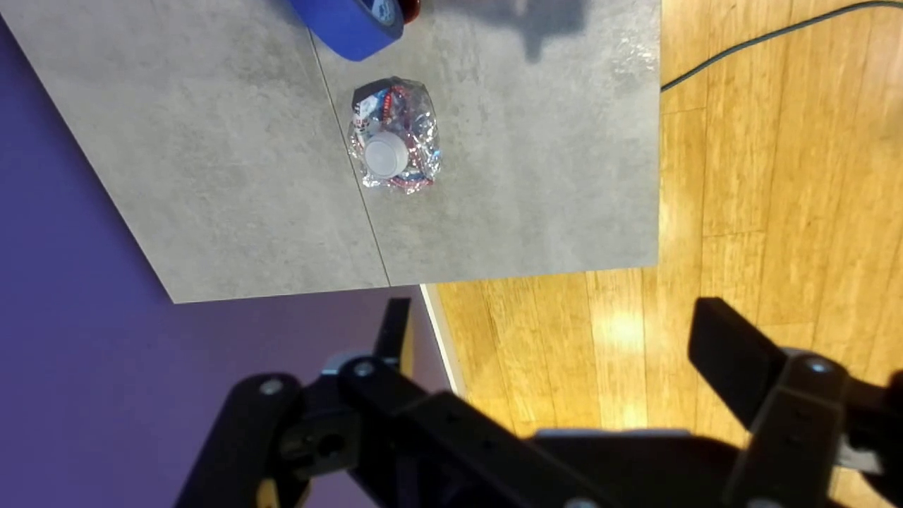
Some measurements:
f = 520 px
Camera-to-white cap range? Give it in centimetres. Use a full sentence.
The white cap appears at a camera distance of 33.4 cm.
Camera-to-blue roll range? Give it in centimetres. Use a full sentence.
The blue roll appears at a camera distance of 26.3 cm.
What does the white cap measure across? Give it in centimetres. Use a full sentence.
The real width of the white cap is roughly 2.9 cm.
